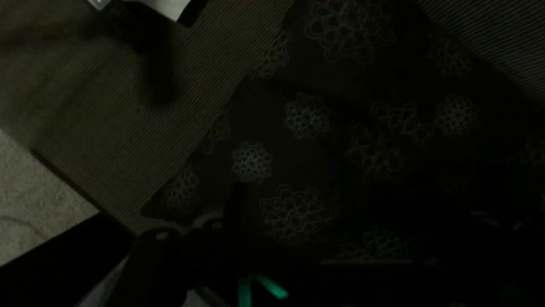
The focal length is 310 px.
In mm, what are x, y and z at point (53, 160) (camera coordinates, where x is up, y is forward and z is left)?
(-9, 529, 375)

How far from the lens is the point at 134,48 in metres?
0.512

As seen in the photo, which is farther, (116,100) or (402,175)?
(116,100)

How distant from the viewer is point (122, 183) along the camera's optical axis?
0.534 m

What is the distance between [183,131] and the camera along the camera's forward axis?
1.744ft

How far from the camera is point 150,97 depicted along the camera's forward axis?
52.4cm

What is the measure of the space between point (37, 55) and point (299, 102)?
1.514 ft

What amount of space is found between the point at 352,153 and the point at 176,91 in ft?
1.081

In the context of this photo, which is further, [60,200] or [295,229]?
[60,200]

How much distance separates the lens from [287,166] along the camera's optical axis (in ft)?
1.156

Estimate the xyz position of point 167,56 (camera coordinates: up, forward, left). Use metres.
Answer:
(0.164, 0.519, 0.178)

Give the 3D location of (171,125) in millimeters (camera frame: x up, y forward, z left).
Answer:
(50, 530, 176)

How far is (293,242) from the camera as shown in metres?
0.375

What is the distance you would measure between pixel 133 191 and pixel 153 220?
0.198 feet

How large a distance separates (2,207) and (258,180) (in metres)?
0.994

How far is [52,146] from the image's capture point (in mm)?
525

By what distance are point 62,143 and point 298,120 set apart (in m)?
0.423

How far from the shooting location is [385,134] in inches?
12.74

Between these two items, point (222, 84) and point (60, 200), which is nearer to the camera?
point (222, 84)

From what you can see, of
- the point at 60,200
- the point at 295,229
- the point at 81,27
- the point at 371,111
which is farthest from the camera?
the point at 60,200

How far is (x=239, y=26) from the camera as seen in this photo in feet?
1.680

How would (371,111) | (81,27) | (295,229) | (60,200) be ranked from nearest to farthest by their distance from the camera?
(371,111) → (295,229) → (81,27) → (60,200)

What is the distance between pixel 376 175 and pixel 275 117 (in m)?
0.127
